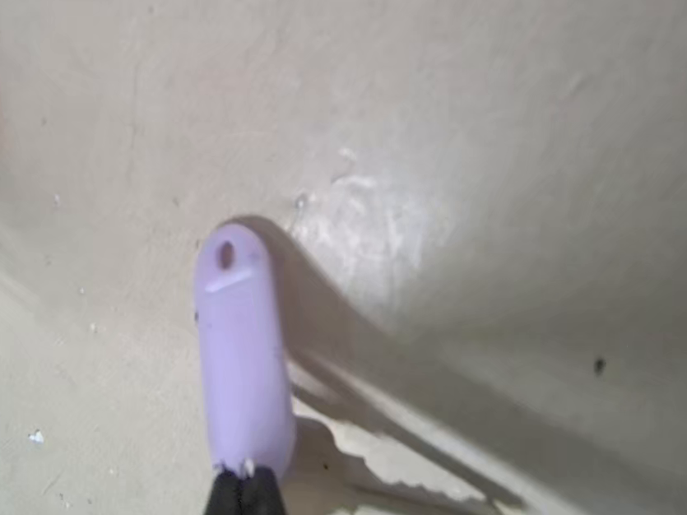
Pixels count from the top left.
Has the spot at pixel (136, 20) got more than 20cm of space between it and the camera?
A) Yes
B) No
B) No
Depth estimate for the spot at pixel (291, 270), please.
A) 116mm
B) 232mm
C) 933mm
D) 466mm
A) 116mm
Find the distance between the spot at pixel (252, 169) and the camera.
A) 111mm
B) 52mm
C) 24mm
A) 111mm
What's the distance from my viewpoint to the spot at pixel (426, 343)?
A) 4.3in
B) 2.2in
A) 4.3in
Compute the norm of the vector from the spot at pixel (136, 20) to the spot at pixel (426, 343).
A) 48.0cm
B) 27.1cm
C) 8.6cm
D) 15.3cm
C) 8.6cm
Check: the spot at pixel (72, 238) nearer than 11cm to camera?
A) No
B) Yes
A) No
